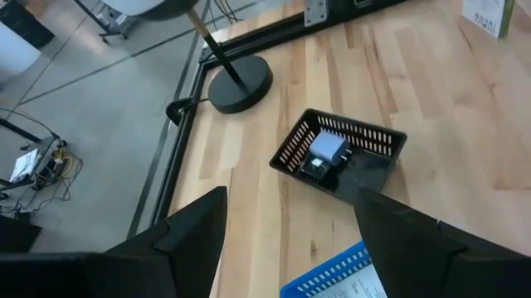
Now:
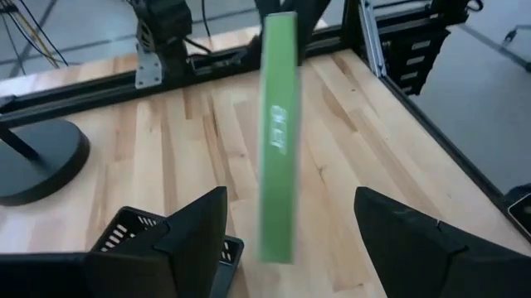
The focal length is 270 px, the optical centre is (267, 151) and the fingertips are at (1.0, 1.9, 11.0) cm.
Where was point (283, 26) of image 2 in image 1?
out of view
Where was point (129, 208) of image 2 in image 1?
[311, 109]
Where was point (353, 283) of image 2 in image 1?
[519, 186]
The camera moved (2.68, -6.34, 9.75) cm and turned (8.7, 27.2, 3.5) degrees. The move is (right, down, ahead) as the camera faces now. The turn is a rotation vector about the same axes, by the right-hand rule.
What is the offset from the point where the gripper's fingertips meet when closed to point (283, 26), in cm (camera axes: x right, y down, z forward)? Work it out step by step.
Same point in image 1: out of view, so can't triangulate
Estimated depth ≈ 12.8 cm
Right of the camera = (x − centre x) × depth / focal length = (283 − 267) × 12.8 / 270 = 0.8 cm
Down from the camera = (y − centre y) × depth / focal length = (26 − 151) × 12.8 / 270 = -5.9 cm
From the fingertips = (right, down, depth) − fingertips = (0.8, -5.9, 12.8) − (1.0, 1.9, 11.0) = (-0.2, -7.8, 1.8) cm
Between the fingers? no
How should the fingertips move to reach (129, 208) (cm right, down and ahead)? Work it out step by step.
Same point in image 1: (311, 109)
Lens distortion: small
Without the rotation = (311, 109) rotated by (-8.7, -27.2, -3.5) degrees = (178, 152)
Shift in y = 152 − 208 = -56 px
Pixels from centre = 152 − 151 = 1 px
Depth = (focal length × move down − pixels from centre × move ahead) / shift = (270 × (-6.34) − 1 × 9.75) / (-56) = (-1711.8 − 9.75) / (-56) = -1721.55 / (-56) = 30.7 cm
Right of the camera ≈ -16.0 cm
Down from the camera ≈ 6.5 cm
From the fingertips = (right, down, depth) − fingertips = (-16.0, 6.5, 30.7) − (1.0, 1.9, 11.0) = (-17.0, 4.6, 19.7) cm
Between the fingers? no
